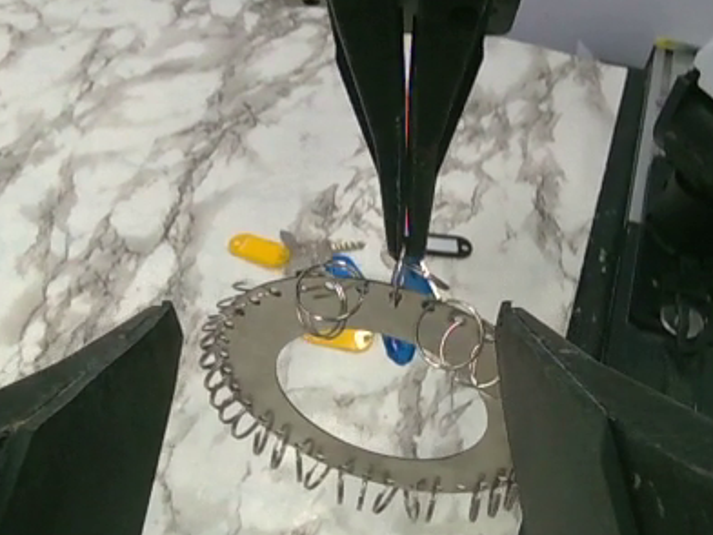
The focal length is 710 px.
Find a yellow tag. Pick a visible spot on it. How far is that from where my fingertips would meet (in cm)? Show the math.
Where the fingertips would meet: pixel (336, 326), depth: about 14.9 cm
Yellow tag: pixel (266, 253), depth: about 52.9 cm
Ahead = object depth - fingertip depth = 52.9 - 14.9 = 38.0 cm
Right of the fingertips: about -6.8 cm
Down from the fingertips: about -0.6 cm
Total distance = sqrt(ahead^2 + right^2 + down^2) = sqrt(38.0^2 + (-6.8)^2 + (-0.6)^2) = 38.6 cm
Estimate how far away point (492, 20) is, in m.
0.234
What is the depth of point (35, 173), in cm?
58.1
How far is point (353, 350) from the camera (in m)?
0.478
